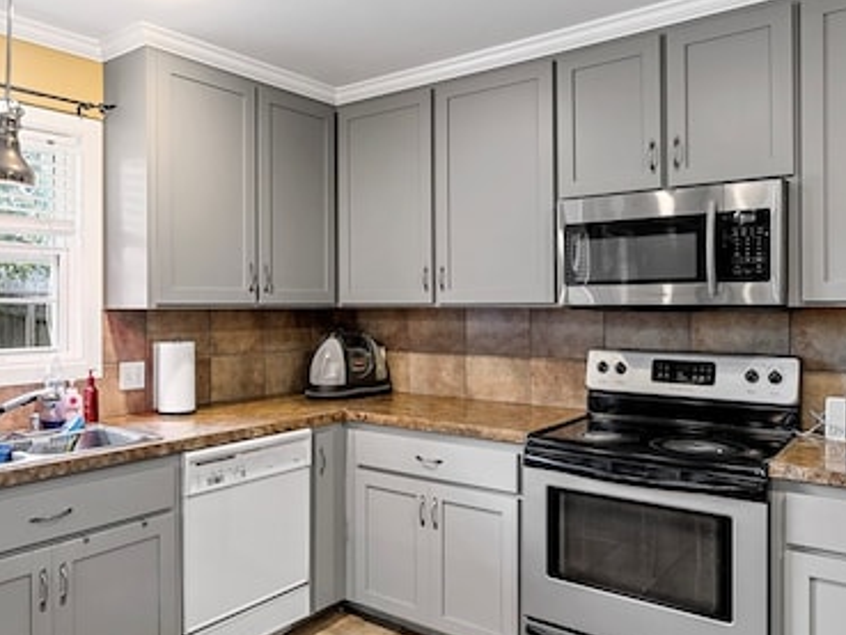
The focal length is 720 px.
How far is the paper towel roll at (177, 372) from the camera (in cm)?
290.4
